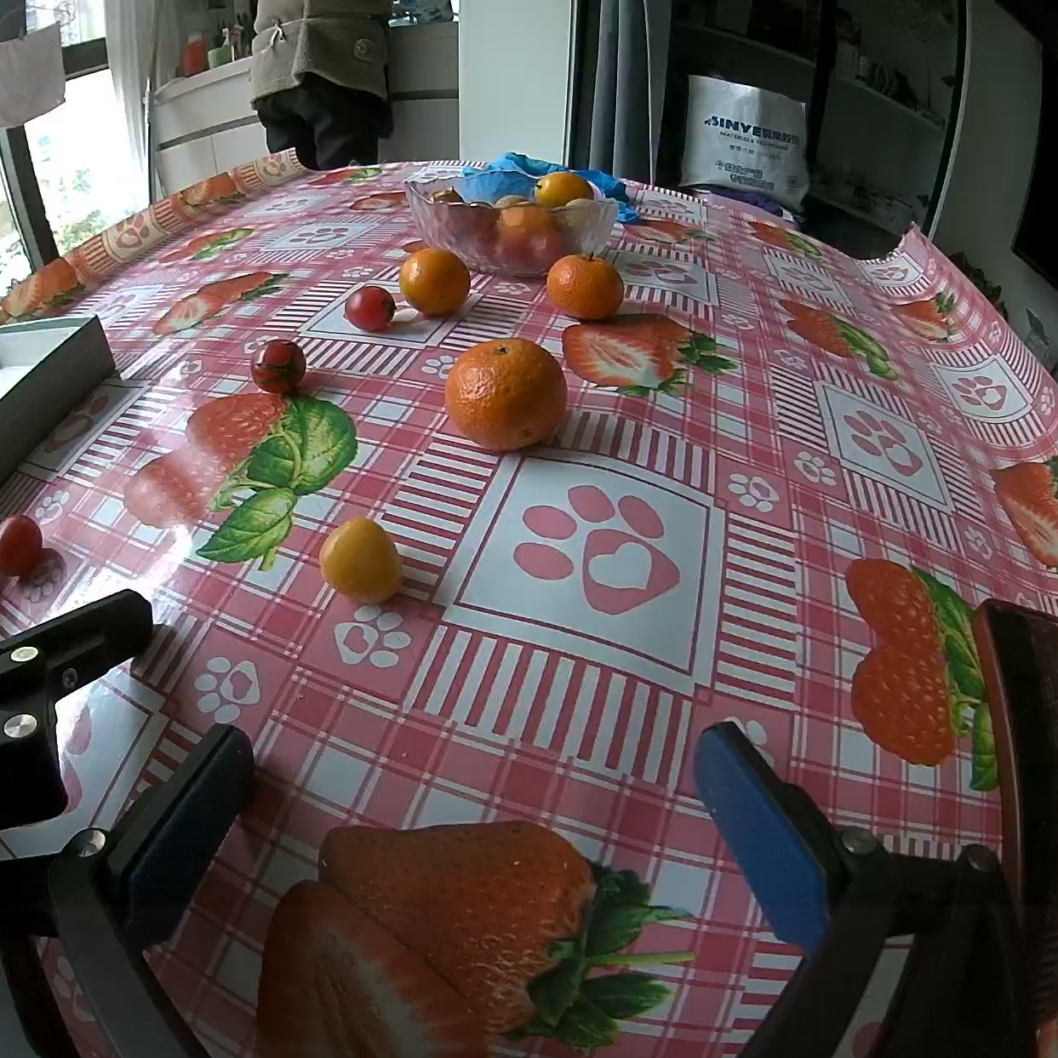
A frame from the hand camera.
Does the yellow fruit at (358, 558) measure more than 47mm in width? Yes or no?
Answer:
no
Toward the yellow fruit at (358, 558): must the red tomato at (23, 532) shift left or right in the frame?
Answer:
right
